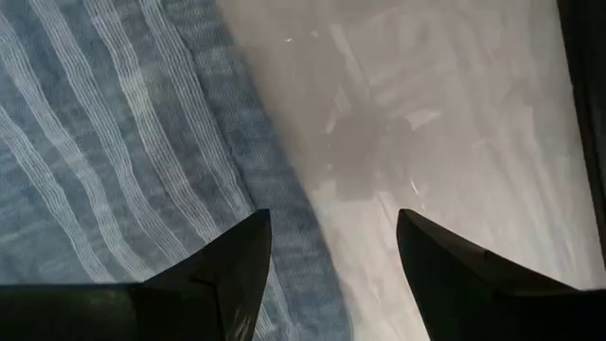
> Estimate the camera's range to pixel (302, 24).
About 10.1 centimetres.
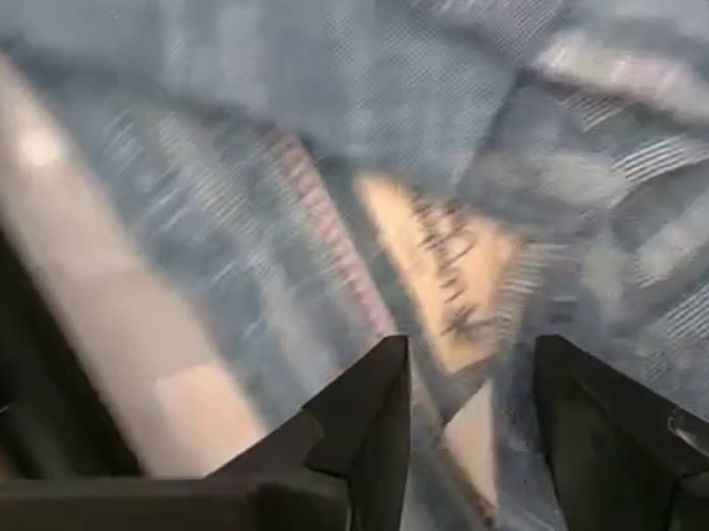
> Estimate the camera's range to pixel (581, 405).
About 7.8 centimetres.
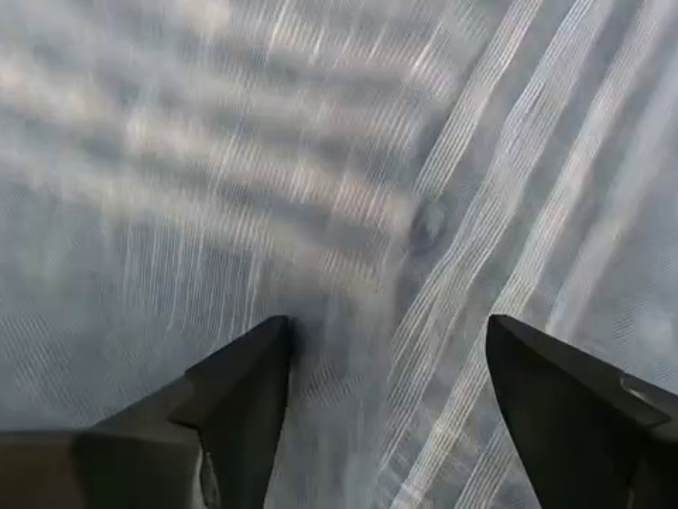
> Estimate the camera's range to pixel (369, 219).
About 11.2 centimetres.
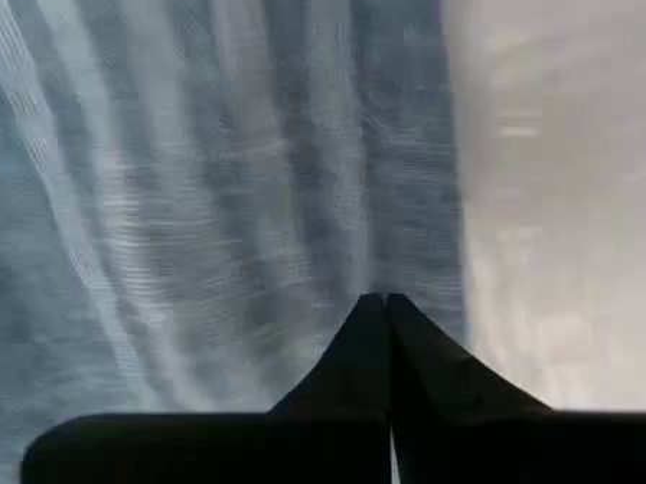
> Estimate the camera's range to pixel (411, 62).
About 9.7 centimetres.
